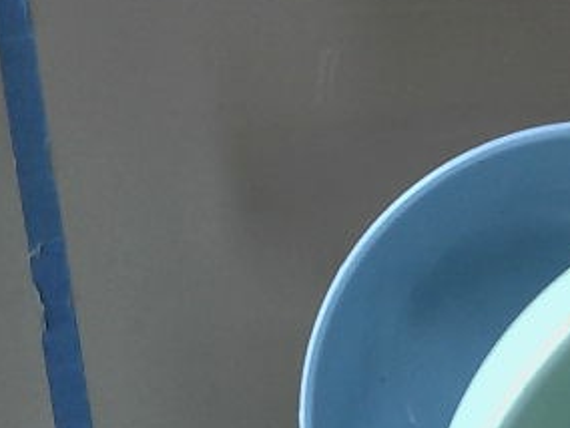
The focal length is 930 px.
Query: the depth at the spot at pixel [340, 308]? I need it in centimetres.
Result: 21.3
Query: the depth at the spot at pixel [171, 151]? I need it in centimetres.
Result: 26.0
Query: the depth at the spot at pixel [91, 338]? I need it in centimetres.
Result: 26.7
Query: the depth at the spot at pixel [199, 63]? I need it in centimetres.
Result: 25.7
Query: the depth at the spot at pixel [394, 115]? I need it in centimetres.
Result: 25.9
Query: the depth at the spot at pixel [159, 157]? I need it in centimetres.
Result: 26.0
